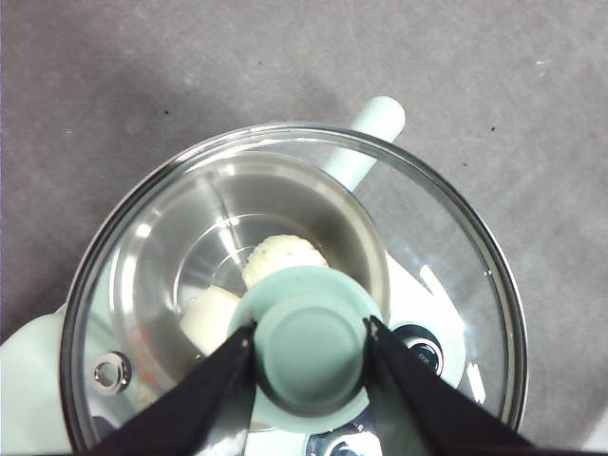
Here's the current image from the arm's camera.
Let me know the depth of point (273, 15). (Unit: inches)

17.5 in

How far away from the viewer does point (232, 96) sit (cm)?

41.9 cm

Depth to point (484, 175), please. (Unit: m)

0.436 m

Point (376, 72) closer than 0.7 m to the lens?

Yes

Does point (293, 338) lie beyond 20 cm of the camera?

No

